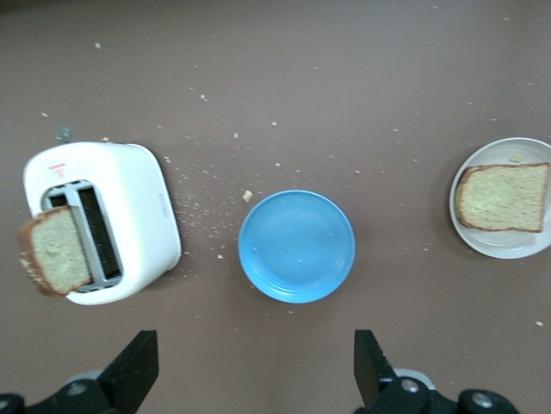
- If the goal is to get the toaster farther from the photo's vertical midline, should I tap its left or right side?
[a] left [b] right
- [b] right
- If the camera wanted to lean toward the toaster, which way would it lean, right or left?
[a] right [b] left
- [b] left
